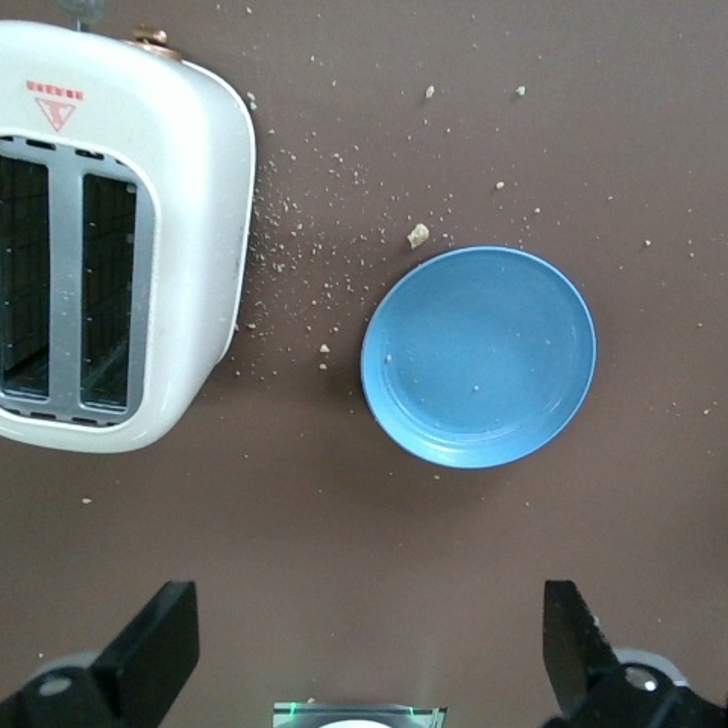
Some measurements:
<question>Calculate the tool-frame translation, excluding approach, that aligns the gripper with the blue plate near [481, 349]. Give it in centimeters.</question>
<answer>Right 7.0 cm; up 5.0 cm</answer>
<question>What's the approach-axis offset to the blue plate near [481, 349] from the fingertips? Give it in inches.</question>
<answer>Approximately 13.6 in</answer>
